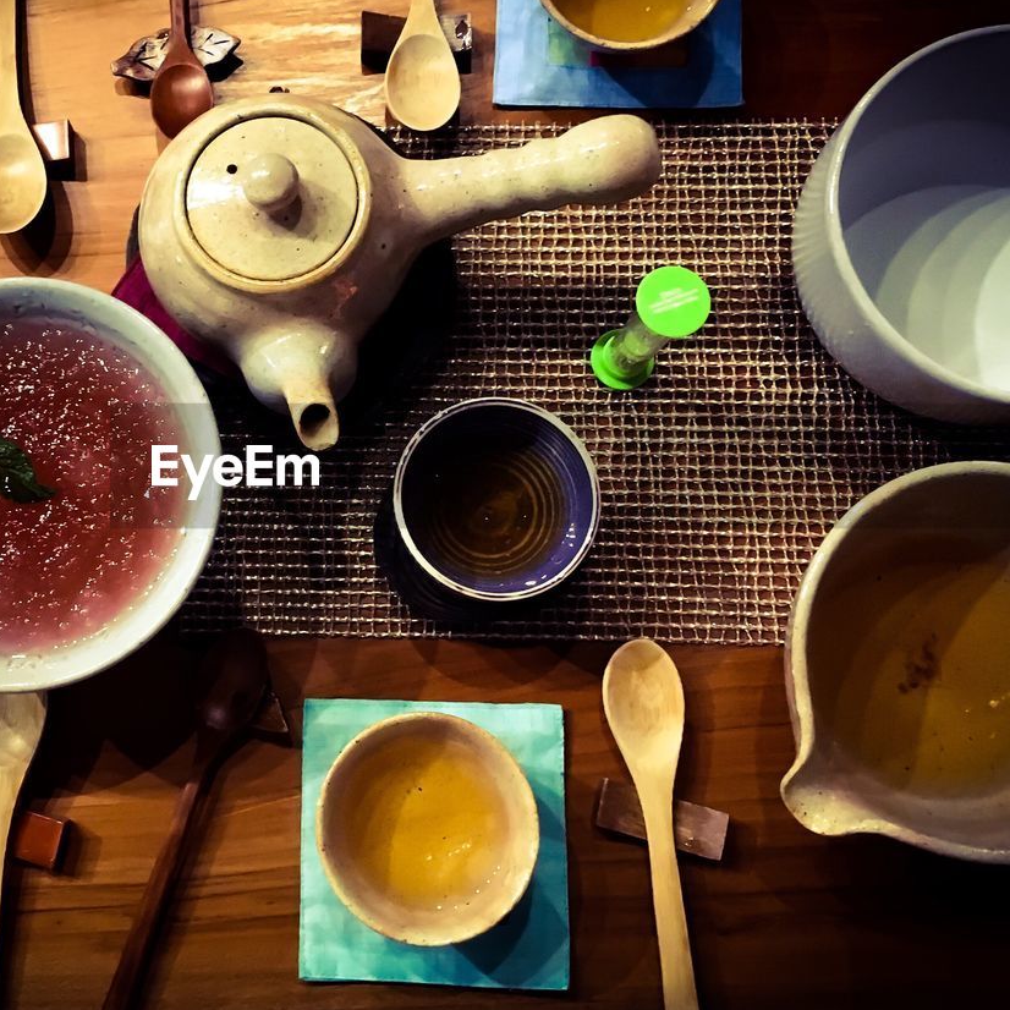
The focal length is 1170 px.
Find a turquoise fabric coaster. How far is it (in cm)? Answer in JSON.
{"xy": [482, 955], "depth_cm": 47.2}
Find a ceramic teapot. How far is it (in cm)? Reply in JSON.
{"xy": [335, 231], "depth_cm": 40.6}
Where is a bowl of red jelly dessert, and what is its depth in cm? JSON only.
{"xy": [10, 484], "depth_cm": 43.4}
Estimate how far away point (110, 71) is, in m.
0.523
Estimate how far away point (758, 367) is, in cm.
50.1
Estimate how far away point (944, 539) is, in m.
0.463
